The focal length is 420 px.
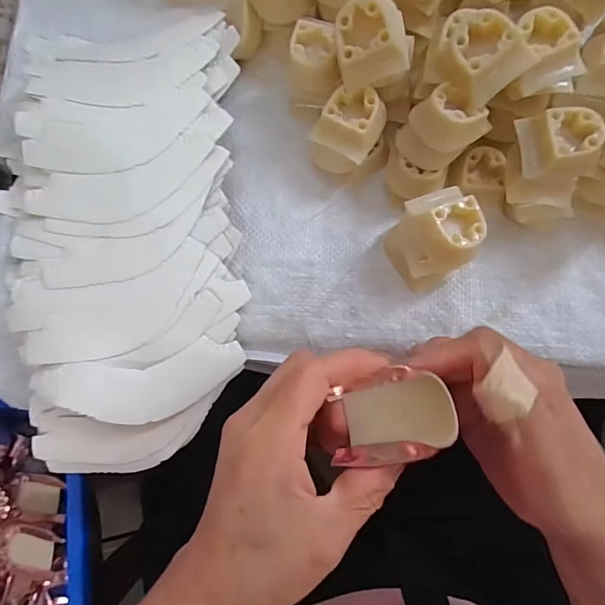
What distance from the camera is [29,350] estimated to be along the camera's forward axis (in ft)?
0.82

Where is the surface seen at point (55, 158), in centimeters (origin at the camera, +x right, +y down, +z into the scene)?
(-15.0, -8.8, 25.6)

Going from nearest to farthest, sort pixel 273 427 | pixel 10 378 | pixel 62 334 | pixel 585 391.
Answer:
1. pixel 273 427
2. pixel 62 334
3. pixel 10 378
4. pixel 585 391

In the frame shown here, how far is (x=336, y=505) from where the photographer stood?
17.8 cm

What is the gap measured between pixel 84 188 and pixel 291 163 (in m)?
0.13

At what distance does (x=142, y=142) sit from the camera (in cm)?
26.4

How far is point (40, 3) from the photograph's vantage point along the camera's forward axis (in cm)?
32.0

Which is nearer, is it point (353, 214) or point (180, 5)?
point (353, 214)

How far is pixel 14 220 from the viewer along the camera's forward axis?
26.9 centimetres

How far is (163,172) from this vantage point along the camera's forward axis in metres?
0.26

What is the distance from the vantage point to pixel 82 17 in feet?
1.06

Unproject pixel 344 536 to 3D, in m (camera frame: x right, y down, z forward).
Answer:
(0.017, 0.097, 0.174)

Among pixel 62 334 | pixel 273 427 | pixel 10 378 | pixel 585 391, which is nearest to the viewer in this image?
pixel 273 427

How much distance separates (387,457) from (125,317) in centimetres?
16.8

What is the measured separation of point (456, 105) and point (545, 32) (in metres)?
0.06

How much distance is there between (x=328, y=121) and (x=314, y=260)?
0.282ft

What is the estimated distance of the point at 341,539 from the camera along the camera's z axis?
0.570 ft

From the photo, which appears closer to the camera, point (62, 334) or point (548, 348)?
point (62, 334)

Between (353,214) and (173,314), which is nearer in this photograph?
(173,314)

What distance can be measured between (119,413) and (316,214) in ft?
0.57

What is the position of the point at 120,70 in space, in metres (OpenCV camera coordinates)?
(-0.119, -0.151, 0.275)

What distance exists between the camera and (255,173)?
292 millimetres

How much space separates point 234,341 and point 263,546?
0.12 m
